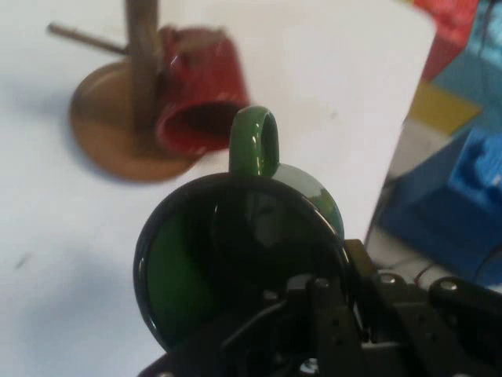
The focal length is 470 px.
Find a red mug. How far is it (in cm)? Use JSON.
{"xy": [205, 93], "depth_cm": 39.6}
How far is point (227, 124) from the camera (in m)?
0.49
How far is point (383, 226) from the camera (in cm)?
117.8
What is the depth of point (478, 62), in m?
1.04
